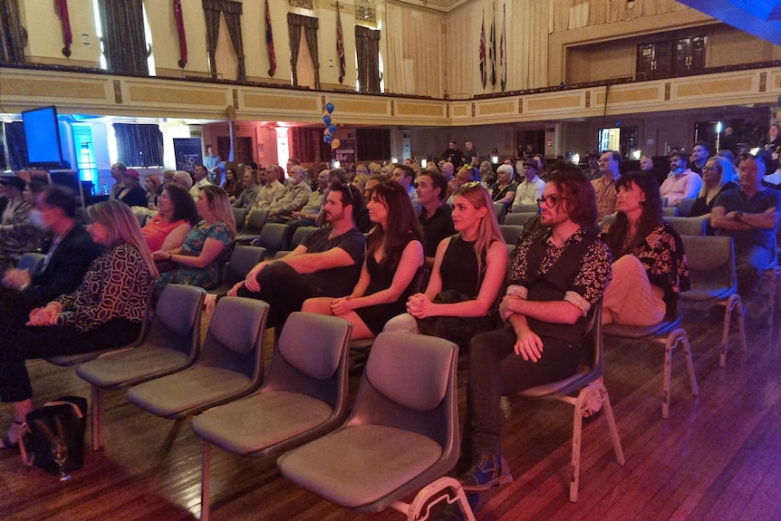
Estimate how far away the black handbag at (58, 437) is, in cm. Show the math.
Endpoints: (64, 396), (63, 479)
True size ≈ 36.3 cm
Size in pixels = sqrt((64 - 63)^2 + (479 - 396)^2) = 83 px
Focal length ≈ 550 px
Distance from the camera = focal length * true size / size in pixels = 550 * 36.3 / 83 = 240.5 cm
